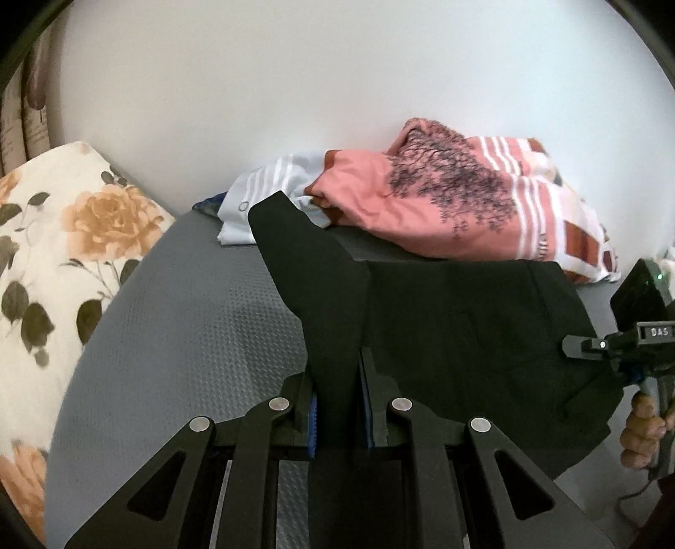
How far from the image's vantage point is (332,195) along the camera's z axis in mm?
295

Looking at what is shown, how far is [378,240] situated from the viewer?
350 mm

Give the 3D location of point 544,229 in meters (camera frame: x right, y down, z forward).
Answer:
(0.284, -0.077, 0.269)

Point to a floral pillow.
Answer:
(55, 253)

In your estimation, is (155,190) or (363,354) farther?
(155,190)

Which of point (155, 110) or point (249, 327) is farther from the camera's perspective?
point (155, 110)

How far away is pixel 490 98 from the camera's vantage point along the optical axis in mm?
302

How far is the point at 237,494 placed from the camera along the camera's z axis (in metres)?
0.043

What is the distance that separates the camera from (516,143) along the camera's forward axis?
32.3 cm

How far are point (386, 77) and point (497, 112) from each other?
0.206 metres

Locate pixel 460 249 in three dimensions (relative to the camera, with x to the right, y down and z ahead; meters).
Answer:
(0.149, -0.043, 0.292)

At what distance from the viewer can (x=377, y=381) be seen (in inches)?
3.76

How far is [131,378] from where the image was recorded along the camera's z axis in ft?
0.545

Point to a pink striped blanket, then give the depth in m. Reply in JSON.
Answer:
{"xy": [456, 198], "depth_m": 0.287}

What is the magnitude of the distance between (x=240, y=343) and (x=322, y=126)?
1.125 feet

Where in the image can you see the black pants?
(459, 330)

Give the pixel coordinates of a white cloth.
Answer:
(270, 190)

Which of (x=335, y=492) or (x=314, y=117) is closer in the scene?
(x=335, y=492)

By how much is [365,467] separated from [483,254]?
28.4cm

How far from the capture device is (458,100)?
316 millimetres

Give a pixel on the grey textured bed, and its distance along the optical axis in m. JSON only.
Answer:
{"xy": [202, 338], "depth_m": 0.212}

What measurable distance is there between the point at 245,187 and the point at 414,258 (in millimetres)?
250
